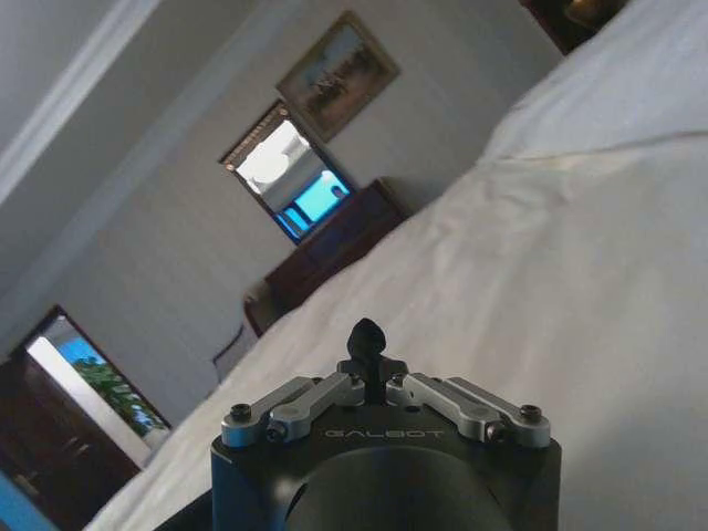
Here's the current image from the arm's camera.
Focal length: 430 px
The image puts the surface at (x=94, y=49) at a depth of 2.54 m.
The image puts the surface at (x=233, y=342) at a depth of 3.90 m.
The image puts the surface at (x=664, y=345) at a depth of 0.20 m.
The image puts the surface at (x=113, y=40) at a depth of 2.52 m.
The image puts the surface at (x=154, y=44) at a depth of 2.73 m.
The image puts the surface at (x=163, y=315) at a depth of 4.00 m.
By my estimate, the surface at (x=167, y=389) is 4.17 m from the camera.
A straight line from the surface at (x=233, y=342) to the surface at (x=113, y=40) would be 2.46 m long.
